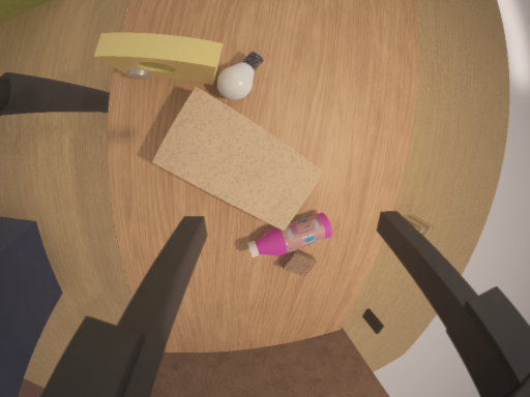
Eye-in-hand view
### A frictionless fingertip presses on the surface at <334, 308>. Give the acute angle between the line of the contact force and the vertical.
0°

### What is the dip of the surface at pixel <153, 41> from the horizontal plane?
0°

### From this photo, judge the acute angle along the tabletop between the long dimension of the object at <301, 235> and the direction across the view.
11°

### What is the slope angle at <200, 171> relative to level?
0°

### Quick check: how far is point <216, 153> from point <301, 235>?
8 in

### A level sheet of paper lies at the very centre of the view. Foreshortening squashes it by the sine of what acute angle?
64°

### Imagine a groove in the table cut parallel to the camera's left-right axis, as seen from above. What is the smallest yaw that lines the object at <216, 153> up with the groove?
34°

